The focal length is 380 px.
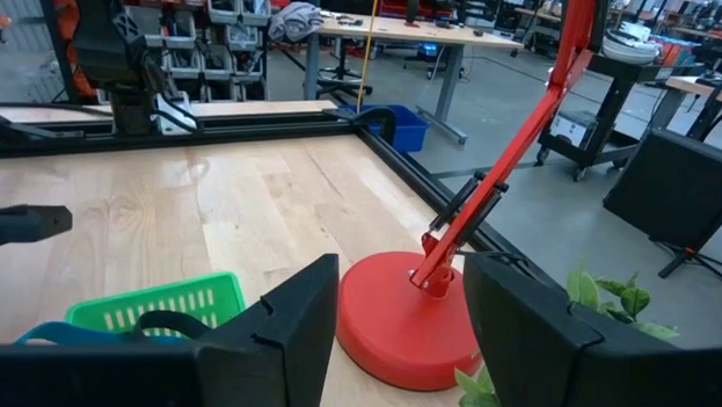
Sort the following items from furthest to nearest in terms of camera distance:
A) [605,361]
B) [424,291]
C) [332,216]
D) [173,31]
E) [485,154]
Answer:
[485,154]
[173,31]
[332,216]
[424,291]
[605,361]

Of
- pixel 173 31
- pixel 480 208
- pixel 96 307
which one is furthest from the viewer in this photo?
pixel 173 31

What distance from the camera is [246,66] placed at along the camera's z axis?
2113 mm

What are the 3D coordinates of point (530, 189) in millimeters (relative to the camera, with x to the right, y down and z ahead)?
(1107, -91, 2435)

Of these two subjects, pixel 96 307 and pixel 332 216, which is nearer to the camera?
pixel 96 307

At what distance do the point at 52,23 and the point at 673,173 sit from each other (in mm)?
3438

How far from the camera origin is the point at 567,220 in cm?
216.9

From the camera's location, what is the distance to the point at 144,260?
0.377m

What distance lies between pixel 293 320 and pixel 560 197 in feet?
8.715

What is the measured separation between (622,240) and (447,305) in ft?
7.277

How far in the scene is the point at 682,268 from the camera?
193.0 centimetres

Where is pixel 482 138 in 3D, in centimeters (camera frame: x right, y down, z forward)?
(99.4, -53.1, 304.9)

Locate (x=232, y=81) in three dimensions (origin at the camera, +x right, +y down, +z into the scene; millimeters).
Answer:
(-712, -674, 2066)

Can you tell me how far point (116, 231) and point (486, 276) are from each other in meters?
0.434

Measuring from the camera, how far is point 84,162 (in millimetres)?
506

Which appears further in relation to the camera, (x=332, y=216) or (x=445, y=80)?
(x=445, y=80)

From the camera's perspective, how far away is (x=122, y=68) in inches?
19.15

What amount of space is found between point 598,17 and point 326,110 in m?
0.526

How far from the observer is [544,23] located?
5.768 meters

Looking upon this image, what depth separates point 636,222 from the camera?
2.195 meters

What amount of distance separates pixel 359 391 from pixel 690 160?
242.7cm

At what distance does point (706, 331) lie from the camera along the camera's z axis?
1573 mm
